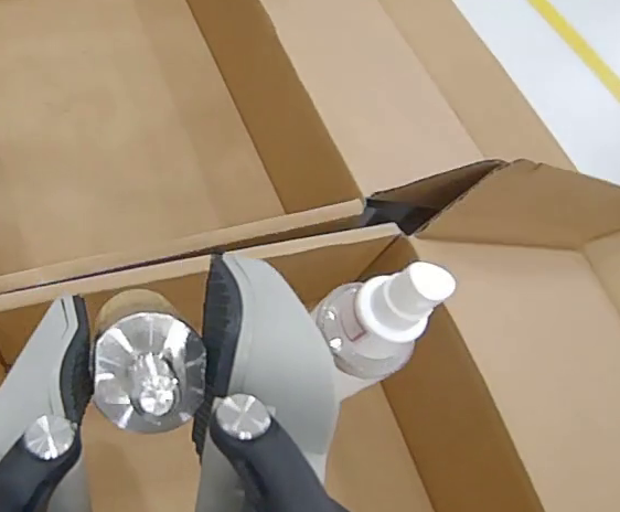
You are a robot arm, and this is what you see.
Input: How far off is pixel x=237, y=72 from whoever took this picture, in inches? A rough figure will do. Say it as you would aloud.
Output: fifteen inches
Input: Kindly provide the distance between pixel x=227, y=457 and pixel x=393, y=86. Answer in inches. A rough figure will do. Say it as you would aloud.
Output: fifteen inches
Input: From this vantage point, how far off is pixel x=472, y=445, in inches? A rough figure will do. Say it as you would aloud.
Output: eleven inches
Input: Can you tell how far pixel x=227, y=457 is from the camera, in inches? A rough figure will do. Say it as you would aloud.
Output: three inches
Input: Camera distance of pixel x=341, y=447, in inches? A rough figure will do. Say it as you would aloud.
Output: eleven inches
Input: Compare the depth of pixel x=245, y=1 and pixel x=393, y=86. Which is farther?
Output: pixel x=393, y=86
Input: Pixel x=419, y=479 — depth, in inches? A rough figure will do. Say it as you would aloud.
Output: twelve inches
